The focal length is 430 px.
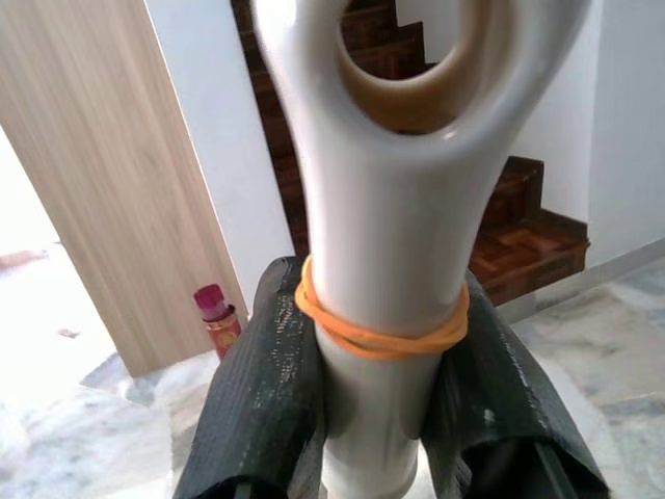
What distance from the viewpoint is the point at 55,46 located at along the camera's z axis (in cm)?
102.5

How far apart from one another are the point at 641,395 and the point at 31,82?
161.1 centimetres

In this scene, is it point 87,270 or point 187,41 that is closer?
point 187,41

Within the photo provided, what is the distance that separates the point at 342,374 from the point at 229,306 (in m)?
1.20

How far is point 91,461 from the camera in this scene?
1.10 metres

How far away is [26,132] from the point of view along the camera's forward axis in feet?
3.51

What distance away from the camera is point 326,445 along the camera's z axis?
78 mm

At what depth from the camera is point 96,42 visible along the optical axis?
1046 mm

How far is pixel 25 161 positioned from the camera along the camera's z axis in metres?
1.09

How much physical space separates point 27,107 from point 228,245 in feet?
2.12

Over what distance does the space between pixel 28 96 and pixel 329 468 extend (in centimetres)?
128.7

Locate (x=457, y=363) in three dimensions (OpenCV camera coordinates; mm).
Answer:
(19, 18, 65)

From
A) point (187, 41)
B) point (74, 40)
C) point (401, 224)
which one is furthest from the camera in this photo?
point (74, 40)

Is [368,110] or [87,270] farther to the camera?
[87,270]

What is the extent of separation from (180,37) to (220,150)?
0.21m

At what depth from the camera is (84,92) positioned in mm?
1075

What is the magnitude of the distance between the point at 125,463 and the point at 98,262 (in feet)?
1.81

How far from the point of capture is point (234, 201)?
2.910ft

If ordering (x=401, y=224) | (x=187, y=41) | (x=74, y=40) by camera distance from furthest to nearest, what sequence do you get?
1. (x=74, y=40)
2. (x=187, y=41)
3. (x=401, y=224)

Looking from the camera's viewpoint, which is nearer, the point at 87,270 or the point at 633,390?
the point at 633,390

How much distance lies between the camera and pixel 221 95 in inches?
32.61

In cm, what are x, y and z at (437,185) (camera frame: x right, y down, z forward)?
(1.4, -0.8, 5.7)

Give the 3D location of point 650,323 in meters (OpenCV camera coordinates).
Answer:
(0.857, 0.209, 1.146)
